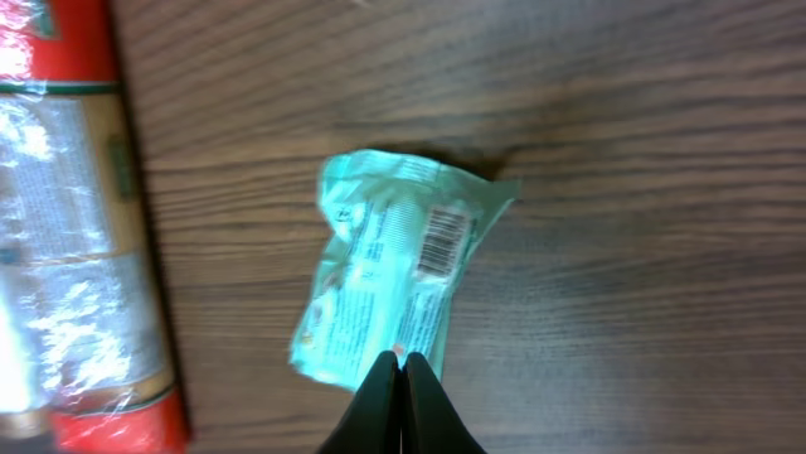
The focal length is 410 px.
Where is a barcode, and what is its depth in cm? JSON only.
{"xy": [448, 222], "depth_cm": 14.2}
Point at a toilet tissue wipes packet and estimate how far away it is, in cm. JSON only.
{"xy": [412, 212], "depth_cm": 14.3}
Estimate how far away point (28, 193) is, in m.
0.182
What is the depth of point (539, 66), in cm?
15.1
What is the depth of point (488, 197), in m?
0.153
